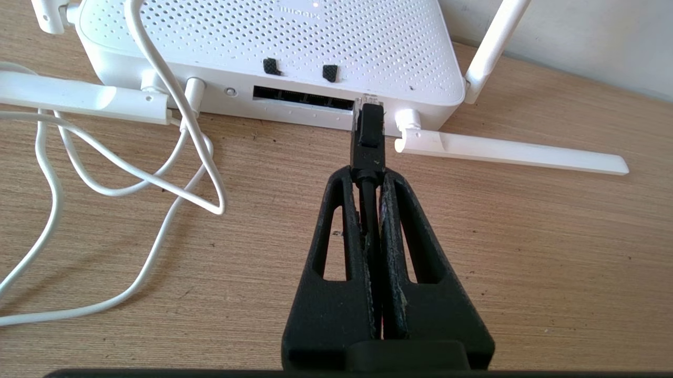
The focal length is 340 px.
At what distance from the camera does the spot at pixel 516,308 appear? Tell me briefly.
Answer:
I'd estimate 178 millimeters.
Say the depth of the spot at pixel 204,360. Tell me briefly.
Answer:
Around 133 millimeters.
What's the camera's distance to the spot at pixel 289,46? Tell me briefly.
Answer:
It's roughly 176 millimeters from the lens.
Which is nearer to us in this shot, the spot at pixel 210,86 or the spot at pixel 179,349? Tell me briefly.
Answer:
That's the spot at pixel 179,349.
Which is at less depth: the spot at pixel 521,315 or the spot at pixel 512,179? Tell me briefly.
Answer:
Pretty sure it's the spot at pixel 521,315.
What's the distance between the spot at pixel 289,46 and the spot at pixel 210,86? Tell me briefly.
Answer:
Just about 45 millimeters.
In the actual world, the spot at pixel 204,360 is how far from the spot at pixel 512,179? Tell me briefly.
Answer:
About 204 millimeters apart.
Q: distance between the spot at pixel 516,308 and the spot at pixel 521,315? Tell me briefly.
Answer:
Best guess: 4 millimeters.
